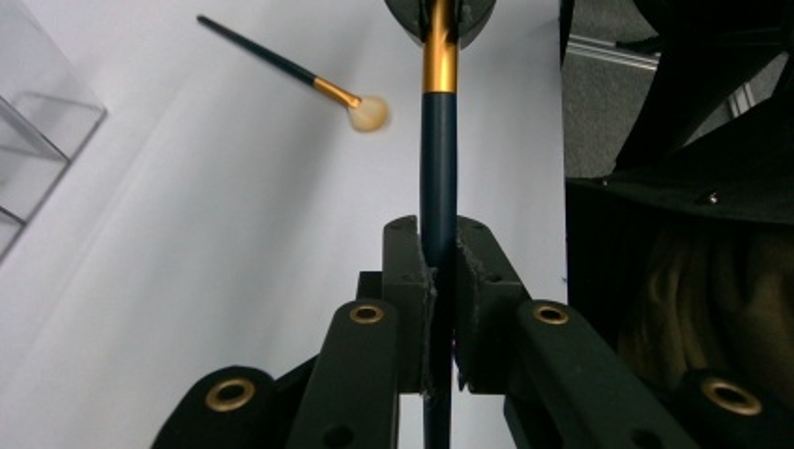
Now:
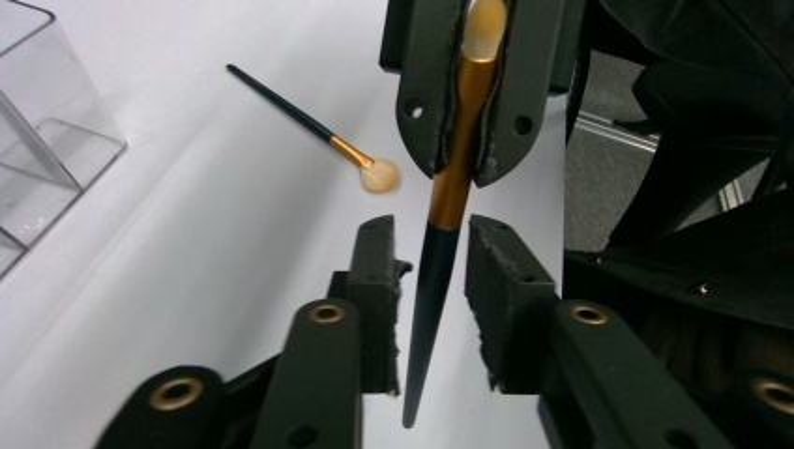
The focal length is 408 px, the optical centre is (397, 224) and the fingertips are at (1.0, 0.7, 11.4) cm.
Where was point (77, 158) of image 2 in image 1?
[59, 129]
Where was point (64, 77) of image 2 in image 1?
[31, 49]
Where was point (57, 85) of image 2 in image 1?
[25, 57]
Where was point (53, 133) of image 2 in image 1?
[30, 107]
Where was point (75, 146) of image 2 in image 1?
[55, 118]
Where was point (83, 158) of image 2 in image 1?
[65, 128]
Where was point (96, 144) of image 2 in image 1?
[76, 114]
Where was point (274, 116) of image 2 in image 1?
[253, 65]
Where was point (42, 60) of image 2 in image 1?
[5, 34]
